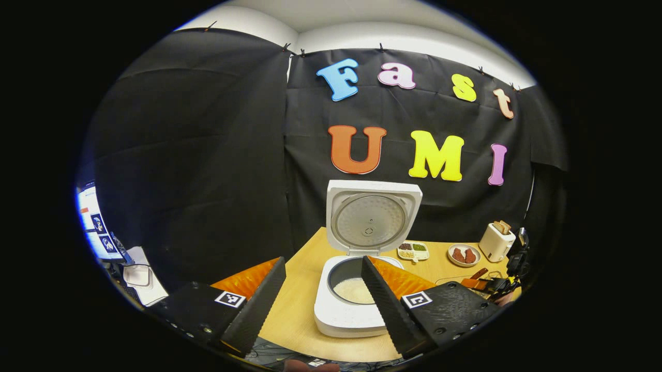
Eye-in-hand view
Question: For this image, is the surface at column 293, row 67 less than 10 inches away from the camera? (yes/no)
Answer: no

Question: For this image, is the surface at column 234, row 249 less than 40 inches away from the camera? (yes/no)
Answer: yes

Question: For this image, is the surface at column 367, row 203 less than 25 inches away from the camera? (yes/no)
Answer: yes

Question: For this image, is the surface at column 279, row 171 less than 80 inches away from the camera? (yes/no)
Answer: yes

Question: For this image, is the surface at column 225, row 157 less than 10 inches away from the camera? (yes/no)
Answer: no

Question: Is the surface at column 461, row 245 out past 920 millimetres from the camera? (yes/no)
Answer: no

